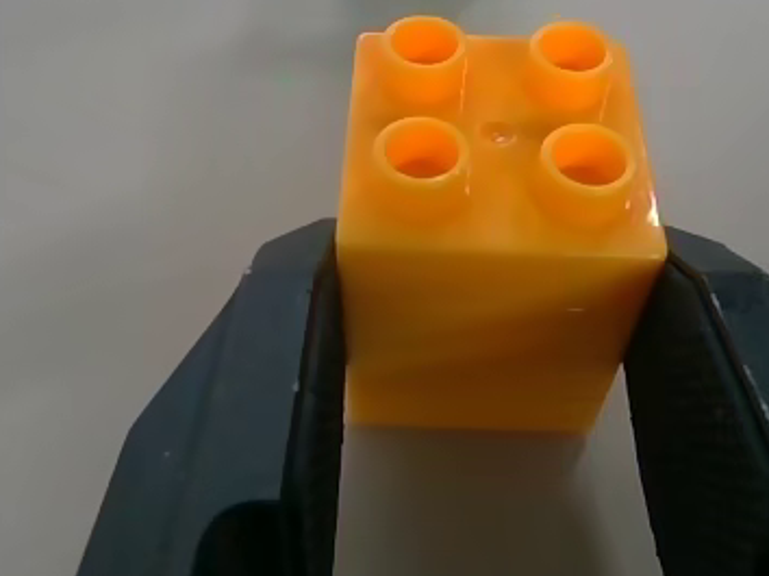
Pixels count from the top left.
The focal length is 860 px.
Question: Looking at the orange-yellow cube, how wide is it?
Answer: 3.2cm

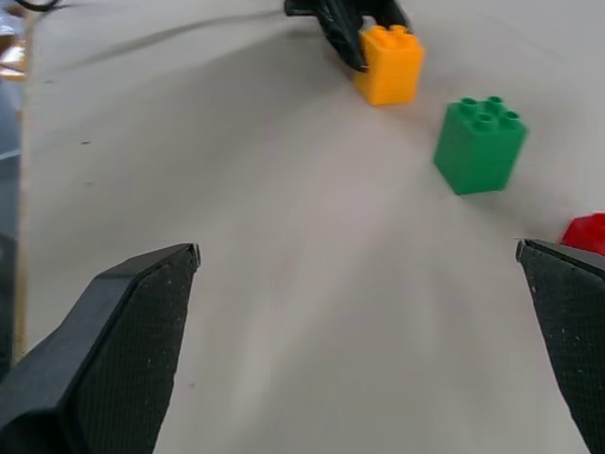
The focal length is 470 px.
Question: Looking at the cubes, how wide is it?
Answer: 4.0cm

